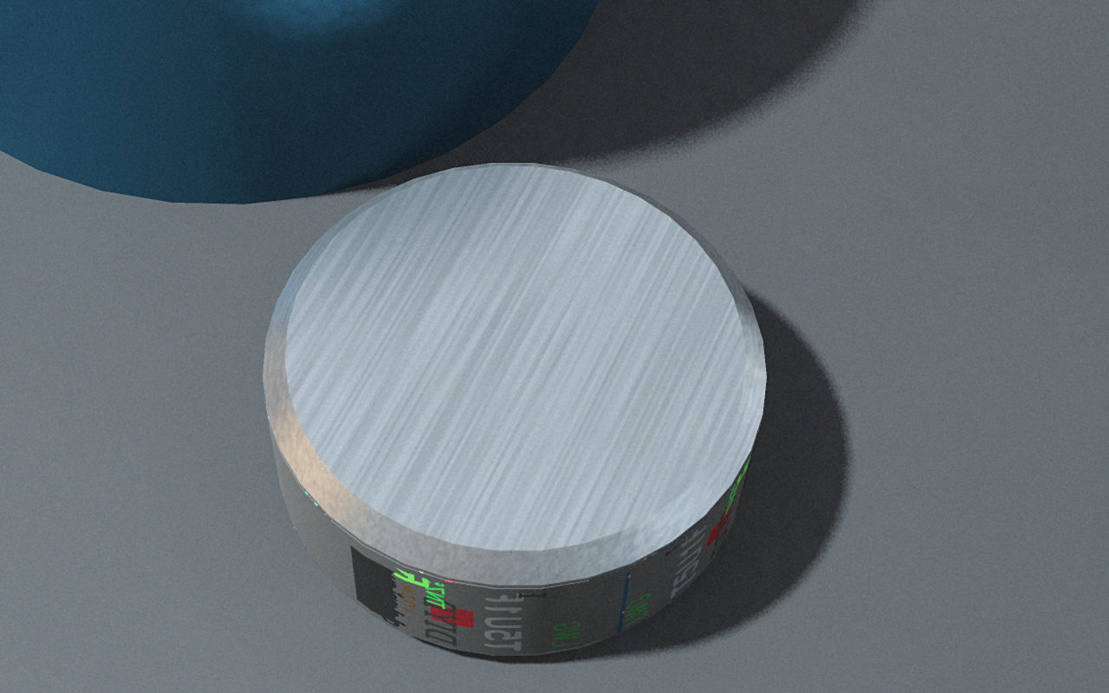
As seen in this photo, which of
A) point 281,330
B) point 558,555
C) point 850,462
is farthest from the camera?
point 850,462

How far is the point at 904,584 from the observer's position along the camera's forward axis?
319 mm

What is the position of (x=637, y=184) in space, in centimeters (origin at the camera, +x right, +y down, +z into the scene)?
(1.7, -3.3, 36.7)

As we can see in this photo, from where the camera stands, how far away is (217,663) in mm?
306

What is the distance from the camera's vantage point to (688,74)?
1.259 ft

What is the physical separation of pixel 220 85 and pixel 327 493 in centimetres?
8.6

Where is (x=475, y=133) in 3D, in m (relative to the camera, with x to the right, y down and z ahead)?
(-0.016, -0.044, 0.371)

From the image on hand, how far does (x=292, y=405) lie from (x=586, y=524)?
5.2 cm

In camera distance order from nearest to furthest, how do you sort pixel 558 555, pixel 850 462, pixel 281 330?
1. pixel 558 555
2. pixel 281 330
3. pixel 850 462

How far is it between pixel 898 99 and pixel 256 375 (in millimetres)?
148

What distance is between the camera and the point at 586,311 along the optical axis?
306 millimetres

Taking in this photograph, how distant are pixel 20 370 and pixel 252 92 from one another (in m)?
0.068

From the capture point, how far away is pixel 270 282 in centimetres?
35.0

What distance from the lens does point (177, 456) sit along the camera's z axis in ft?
1.076

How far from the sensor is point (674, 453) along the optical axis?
0.292m

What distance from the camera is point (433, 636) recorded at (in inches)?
11.92

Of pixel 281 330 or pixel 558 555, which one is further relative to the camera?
pixel 281 330

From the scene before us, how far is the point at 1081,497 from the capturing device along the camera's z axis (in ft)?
1.084

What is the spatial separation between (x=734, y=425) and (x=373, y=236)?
71 mm

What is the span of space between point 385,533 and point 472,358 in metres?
0.034

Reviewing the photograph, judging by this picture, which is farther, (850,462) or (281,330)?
(850,462)

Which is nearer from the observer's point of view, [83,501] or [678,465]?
[678,465]

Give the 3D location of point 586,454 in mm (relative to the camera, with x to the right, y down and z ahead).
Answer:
(5, 17, 291)
